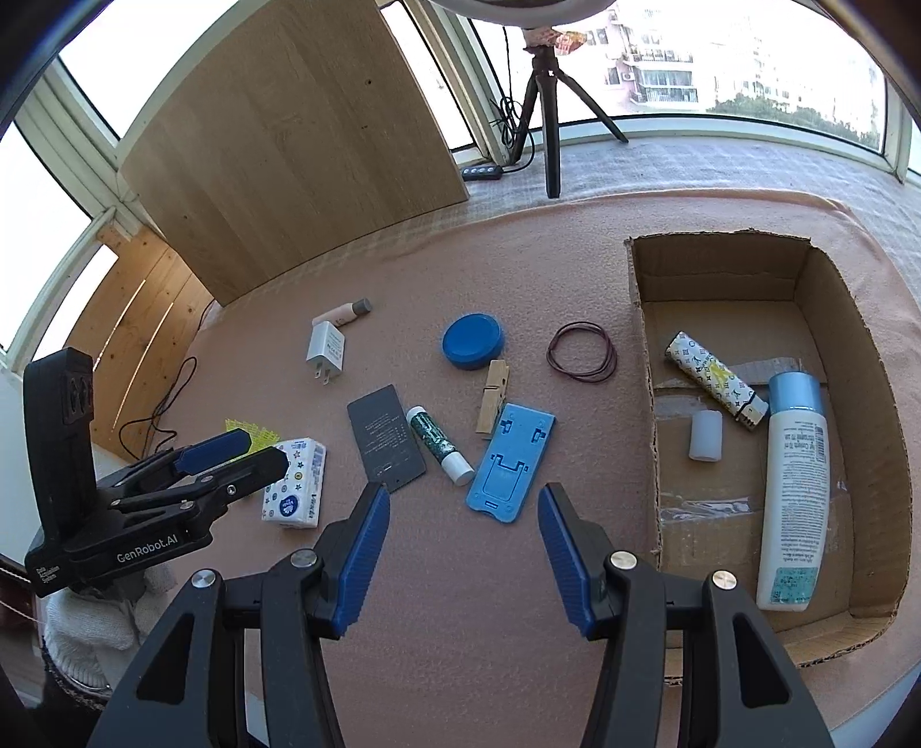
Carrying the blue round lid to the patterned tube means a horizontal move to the right in the frame.
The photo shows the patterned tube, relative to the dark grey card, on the right.
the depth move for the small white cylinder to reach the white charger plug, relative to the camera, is farther
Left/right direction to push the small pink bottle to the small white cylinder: right.
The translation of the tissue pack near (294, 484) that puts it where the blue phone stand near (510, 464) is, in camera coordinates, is 16.8 cm to the right, 2.7 cm up and 3.4 cm back.
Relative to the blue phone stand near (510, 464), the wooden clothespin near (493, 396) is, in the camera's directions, 1.0 cm to the left, 4.4 cm up and 2.3 cm forward.
